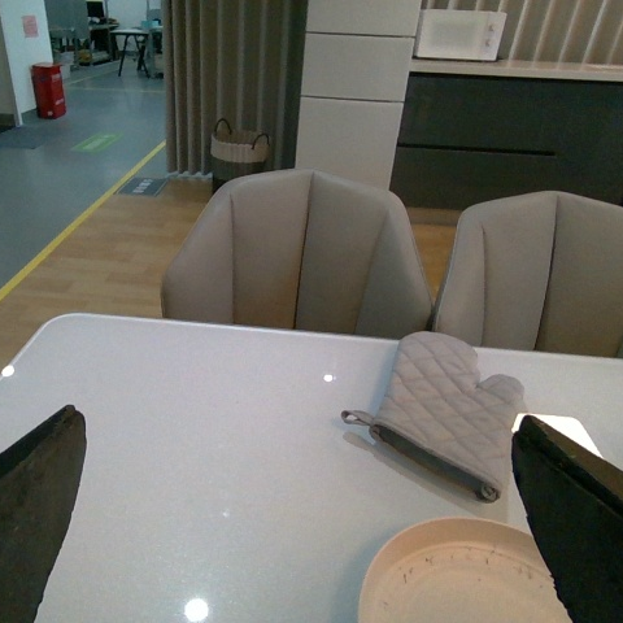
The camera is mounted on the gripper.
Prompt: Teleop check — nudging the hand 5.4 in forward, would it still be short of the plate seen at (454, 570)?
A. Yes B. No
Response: A. Yes

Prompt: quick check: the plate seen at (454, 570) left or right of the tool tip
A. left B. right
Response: B. right

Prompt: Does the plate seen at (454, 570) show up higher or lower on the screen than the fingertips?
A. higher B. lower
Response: B. lower

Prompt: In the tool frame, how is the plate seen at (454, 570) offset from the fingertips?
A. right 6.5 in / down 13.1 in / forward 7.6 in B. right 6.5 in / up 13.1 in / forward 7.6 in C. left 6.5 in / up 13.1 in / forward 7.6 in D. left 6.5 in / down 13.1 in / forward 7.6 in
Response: A. right 6.5 in / down 13.1 in / forward 7.6 in

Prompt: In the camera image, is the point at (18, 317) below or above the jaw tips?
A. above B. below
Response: A. above

